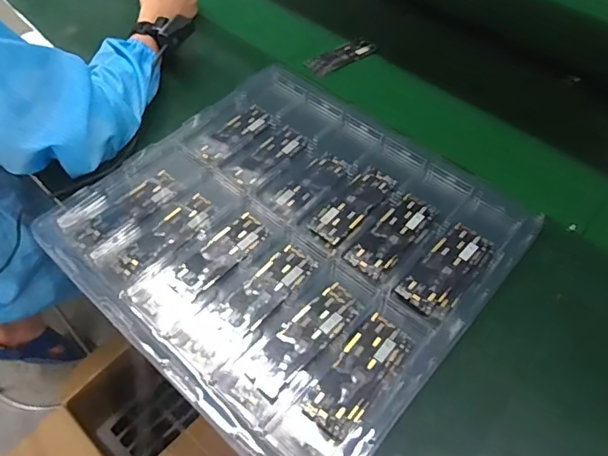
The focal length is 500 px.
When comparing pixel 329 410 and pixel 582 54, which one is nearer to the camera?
pixel 329 410

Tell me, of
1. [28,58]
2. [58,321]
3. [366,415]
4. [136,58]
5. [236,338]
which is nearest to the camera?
[366,415]

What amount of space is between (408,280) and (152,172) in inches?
13.41

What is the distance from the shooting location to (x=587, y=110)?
38.71 inches

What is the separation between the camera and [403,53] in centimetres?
113.1

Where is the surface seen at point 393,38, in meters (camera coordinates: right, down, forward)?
(0.203, -0.429, 1.128)

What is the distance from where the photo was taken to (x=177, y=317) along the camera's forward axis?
51.8 centimetres

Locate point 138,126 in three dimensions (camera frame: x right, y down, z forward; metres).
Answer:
(-0.220, -0.136, 0.662)

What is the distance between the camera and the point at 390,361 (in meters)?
0.49

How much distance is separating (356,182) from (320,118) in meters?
0.12

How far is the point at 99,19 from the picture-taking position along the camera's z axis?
839mm

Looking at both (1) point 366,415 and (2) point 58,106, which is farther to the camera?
(2) point 58,106

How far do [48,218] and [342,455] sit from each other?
0.42 meters

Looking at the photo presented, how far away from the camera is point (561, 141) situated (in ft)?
3.34

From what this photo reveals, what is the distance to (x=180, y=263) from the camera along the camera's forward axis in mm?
556

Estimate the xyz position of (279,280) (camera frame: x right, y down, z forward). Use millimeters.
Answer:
(-27, 56, 537)

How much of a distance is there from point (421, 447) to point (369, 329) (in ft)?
0.38

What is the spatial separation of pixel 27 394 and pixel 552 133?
1.30 meters

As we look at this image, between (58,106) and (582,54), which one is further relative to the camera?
(582,54)

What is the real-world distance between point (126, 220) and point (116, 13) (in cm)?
45.5

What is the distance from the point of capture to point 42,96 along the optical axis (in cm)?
55.5

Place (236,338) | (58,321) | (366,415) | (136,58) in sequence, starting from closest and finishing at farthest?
(366,415)
(236,338)
(136,58)
(58,321)

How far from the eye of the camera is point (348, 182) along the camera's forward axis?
61.6 centimetres
